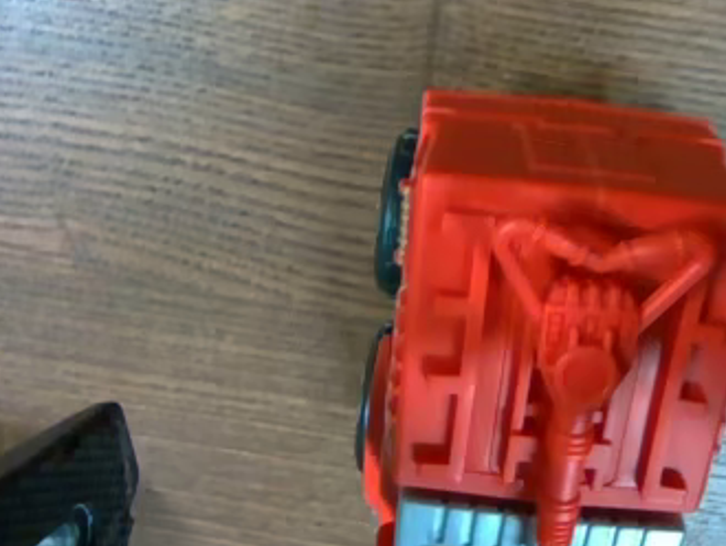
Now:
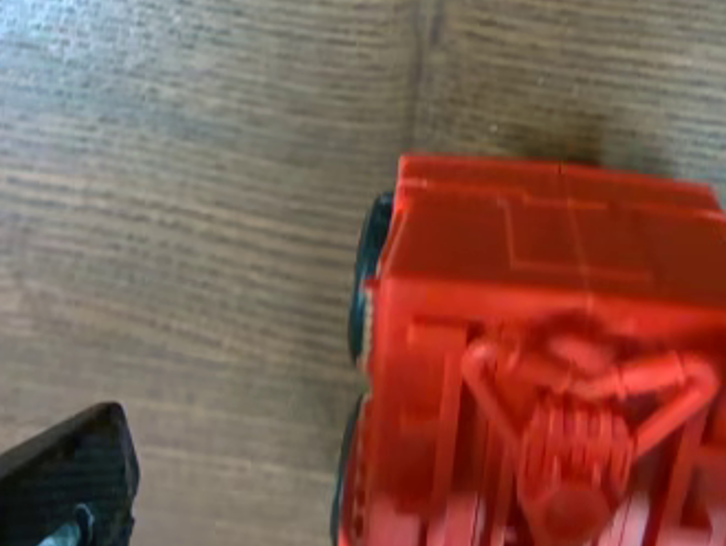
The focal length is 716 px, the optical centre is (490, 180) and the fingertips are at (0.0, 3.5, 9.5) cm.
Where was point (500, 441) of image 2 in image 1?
[523, 313]
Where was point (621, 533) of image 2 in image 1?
[628, 408]
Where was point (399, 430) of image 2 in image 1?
[433, 309]
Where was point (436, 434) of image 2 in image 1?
[466, 310]
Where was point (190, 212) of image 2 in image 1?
[222, 155]
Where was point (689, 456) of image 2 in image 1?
[688, 335]
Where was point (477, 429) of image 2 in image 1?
[502, 306]
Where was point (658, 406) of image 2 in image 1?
[662, 282]
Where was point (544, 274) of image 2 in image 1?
[560, 174]
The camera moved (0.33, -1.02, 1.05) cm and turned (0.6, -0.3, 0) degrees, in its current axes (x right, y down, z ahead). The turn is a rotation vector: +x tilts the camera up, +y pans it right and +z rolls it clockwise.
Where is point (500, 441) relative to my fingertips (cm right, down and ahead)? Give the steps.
Match in image 1: (523, 313)
Lens distortion: small
With the camera's turn undone = (523, 313) rotated by (-0.6, 0.3, 0) degrees = (527, 321)
Parallax in y = 321 - 441 = -120 px
Pixels from centre = 321 - 180 = 141 px
Depth = (focal length × move down - pixels from centre × move ahead) / parallax = (716 × (-1.02) - 141 × 1.05) / (-120) = (-730.32 - 148.05) / (-120) = -878.37 / (-120) = 7.3 cm
Right of the camera = (x - centre x) × depth / focal length = (500 - 490) × 7.3 / 716 = 0.1 cm
Down from the camera = (y - centre y) × depth / focal length = (441 - 180) × 7.3 / 716 = 2.7 cm
Offset = (right, down, depth) - fingertips = (0.1, 2.7, 7.3) - (0.0, 3.5, 9.5) = (0.1, -0.8, -2.2) cm
Would closing now pinch that exact spot? maybe
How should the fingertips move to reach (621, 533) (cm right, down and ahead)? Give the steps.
Match in image 1: (628, 408)
Lens distortion: small
With the camera's turn undone = (628, 408) rotated by (-0.6, 0.3, 0) degrees = (632, 417)
Parallax in y = 417 - 533 = -116 px
Pixels from centre = 417 - 180 = 237 px
Depth = (focal length × move down - pixels from centre × move ahead) / parallax = (716 × (-1.02) - 237 × 1.05) / (-116) = (-730.32 - 248.85) / (-116) = -979.17 / (-116) = 8.4 cm
Right of the camera = (x - centre x) × depth / focal length = (621 - 490) × 8.4 / 716 = 1.5 cm
Down from the camera = (y - centre y) × depth / focal length = (533 - 180) × 8.4 / 716 = 4.1 cm
Offset = (right, down, depth) - fingertips = (1.5, 4.1, 8.4) - (0.0, 3.5, 9.5) = (1.5, 0.6, -1.1) cm
Would closing now pinch that exact spot? yes
